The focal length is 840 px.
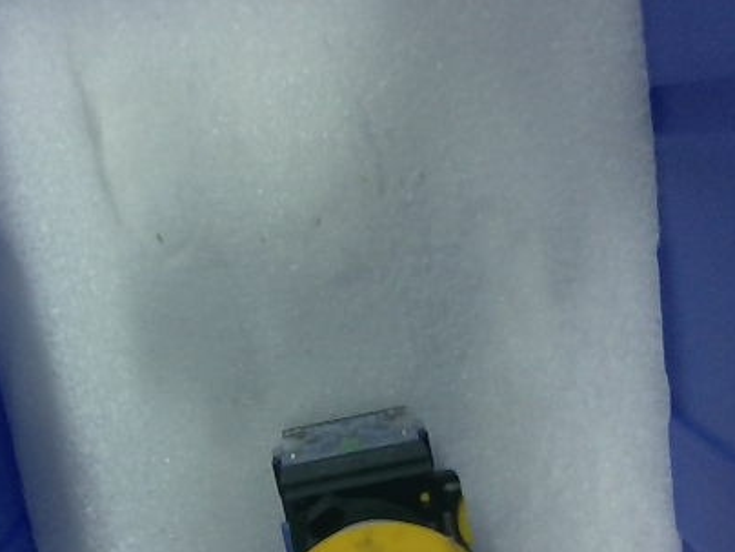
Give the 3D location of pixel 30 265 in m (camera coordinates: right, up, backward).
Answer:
(-0.083, 0.003, -0.202)

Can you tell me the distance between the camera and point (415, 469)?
187 millimetres

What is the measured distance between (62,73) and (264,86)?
4.8 centimetres

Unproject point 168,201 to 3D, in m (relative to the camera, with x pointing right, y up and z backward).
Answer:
(-0.048, 0.018, -0.203)

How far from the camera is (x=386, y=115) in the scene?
0.205 meters

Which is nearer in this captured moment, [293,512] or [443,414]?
[293,512]

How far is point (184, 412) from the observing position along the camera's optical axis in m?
0.210

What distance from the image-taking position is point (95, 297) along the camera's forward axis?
20.4 centimetres

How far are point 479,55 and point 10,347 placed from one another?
0.135 m

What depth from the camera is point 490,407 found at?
217 millimetres

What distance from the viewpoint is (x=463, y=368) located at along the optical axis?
21.5 cm

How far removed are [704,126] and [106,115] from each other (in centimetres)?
13.4

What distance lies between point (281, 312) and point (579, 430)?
0.269 ft

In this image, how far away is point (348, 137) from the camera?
20.5cm

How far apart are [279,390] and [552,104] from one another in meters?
0.096

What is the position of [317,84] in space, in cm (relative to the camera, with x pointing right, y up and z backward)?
(-1.2, 4.5, -20.3)

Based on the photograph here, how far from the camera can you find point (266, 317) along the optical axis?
0.209m

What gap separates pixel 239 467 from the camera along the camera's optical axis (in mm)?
213

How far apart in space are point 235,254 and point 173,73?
0.148 ft

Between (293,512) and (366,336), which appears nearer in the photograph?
(293,512)
